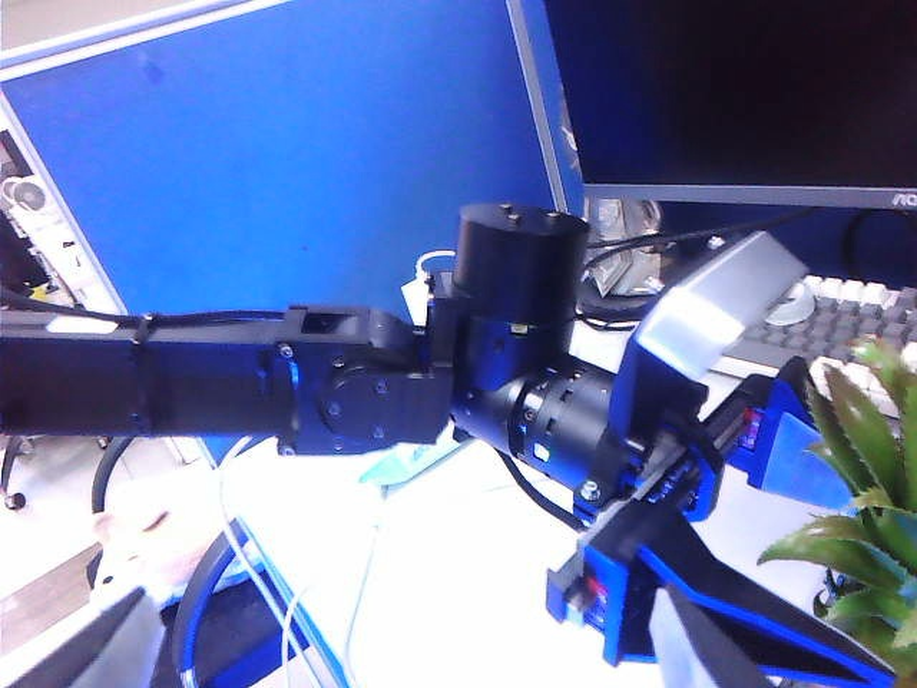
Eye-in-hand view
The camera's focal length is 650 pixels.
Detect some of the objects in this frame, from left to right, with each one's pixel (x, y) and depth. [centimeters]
pink plush toy: [152, 533]; 108.4 cm
black office chair: [229, 637]; 98.4 cm
blue partition panel: [301, 151]; 76.0 cm
black computer monitor: [790, 102]; 49.9 cm
white and gray keyboard: [844, 311]; 60.4 cm

